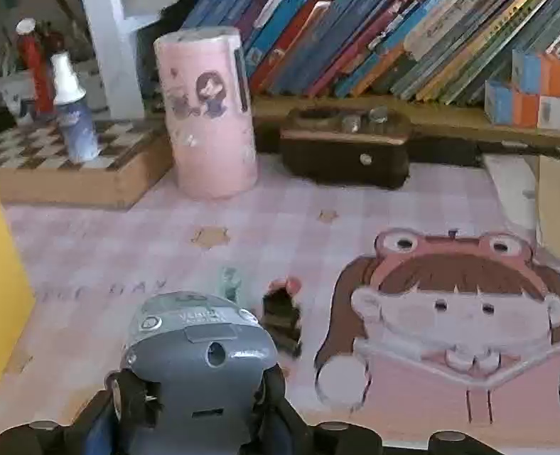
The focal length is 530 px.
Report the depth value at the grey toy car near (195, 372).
I'd say 0.112 meters.

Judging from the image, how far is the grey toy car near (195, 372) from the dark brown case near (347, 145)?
Just about 0.428 meters.

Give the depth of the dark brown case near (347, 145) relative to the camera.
Somewhere near 0.517 meters.

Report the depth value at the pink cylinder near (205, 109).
Around 0.483 meters.

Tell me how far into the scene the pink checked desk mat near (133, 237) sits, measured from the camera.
The camera is 0.482 meters from the pink checked desk mat near (133, 237).

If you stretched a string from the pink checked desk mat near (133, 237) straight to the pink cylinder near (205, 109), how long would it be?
Approximately 0.138 meters.

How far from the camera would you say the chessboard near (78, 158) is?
It's 0.527 meters away.

